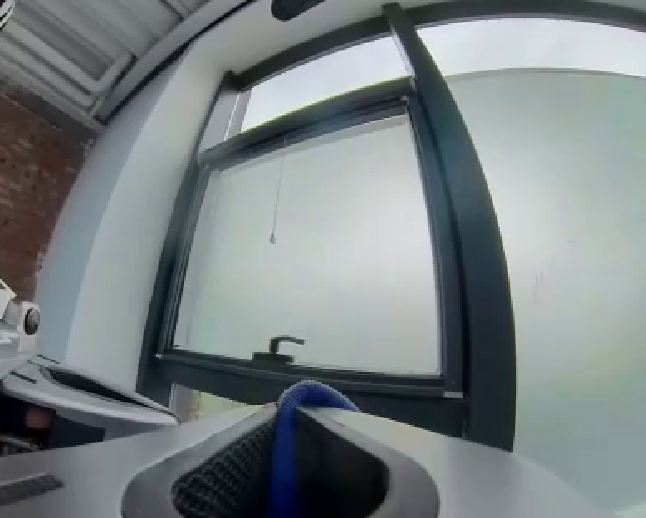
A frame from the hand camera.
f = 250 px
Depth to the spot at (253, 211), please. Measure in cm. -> approx. 86.4 cm
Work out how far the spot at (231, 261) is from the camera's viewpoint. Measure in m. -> approx. 0.819 m
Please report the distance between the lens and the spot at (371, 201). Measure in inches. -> approx. 27.8 in
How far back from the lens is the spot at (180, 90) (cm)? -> approx. 93.5 cm
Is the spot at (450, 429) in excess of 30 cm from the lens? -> yep
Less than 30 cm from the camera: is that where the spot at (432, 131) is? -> nope
